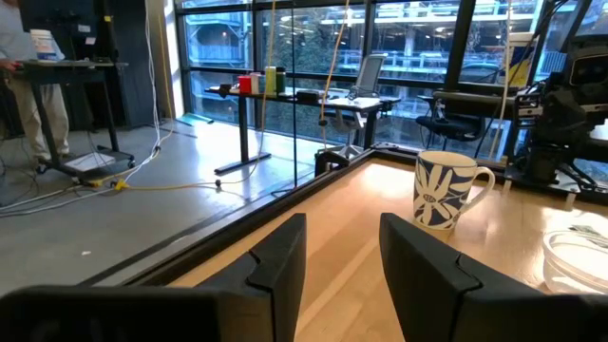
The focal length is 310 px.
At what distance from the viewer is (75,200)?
2.291m

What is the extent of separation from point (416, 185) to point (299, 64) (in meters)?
3.334

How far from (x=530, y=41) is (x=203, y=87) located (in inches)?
162.13

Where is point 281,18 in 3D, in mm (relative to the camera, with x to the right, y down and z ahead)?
(-283, -1765, 3466)

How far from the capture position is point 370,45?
3208 mm

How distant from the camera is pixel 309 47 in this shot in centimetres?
343.9

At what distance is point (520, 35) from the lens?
3.777ft

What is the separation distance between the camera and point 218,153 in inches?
133.99

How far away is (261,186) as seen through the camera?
2.650 meters

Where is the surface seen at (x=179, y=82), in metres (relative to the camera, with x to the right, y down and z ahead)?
(-1.842, -1.330, 4.418)

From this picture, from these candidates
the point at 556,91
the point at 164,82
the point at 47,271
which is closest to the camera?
the point at 556,91

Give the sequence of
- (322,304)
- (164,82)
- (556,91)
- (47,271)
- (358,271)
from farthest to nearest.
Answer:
(164,82) → (47,271) → (556,91) → (358,271) → (322,304)

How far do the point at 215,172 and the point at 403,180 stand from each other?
2.411 m

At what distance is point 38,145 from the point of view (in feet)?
9.133

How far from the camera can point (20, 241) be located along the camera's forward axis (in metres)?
1.795

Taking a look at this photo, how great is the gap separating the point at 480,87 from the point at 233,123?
12.320 ft

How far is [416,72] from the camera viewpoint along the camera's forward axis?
307.8cm

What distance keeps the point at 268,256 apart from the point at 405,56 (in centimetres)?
339.9

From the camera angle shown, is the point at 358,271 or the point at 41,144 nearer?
the point at 358,271

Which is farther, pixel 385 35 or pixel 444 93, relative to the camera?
pixel 385 35

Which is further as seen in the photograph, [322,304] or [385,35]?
[385,35]

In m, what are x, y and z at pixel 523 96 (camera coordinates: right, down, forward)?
(0.359, -0.129, 0.502)

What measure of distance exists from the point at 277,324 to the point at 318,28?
3.651 m
